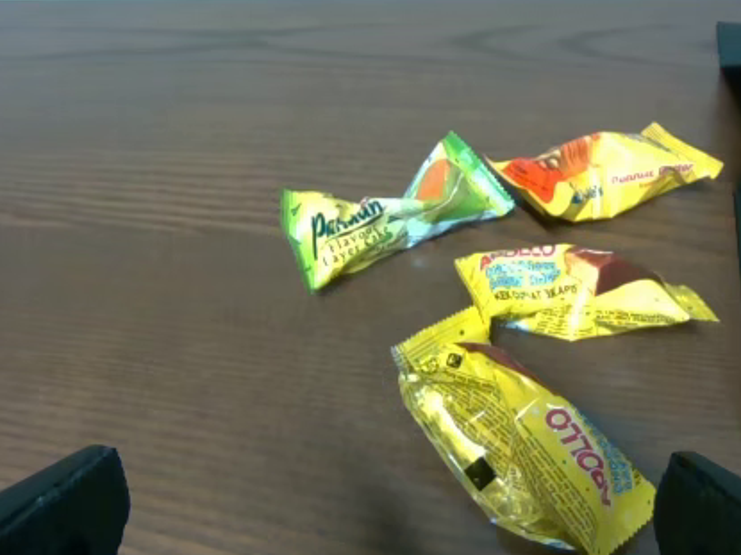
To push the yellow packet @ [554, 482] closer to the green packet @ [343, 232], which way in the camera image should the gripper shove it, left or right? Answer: Left.
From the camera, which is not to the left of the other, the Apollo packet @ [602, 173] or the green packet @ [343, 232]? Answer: The Apollo packet.
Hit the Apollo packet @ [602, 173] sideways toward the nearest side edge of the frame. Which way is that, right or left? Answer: Right.
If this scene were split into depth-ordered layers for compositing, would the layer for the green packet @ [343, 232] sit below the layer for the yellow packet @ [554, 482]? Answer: Yes.
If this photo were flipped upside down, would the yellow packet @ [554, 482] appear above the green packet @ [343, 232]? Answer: Yes.
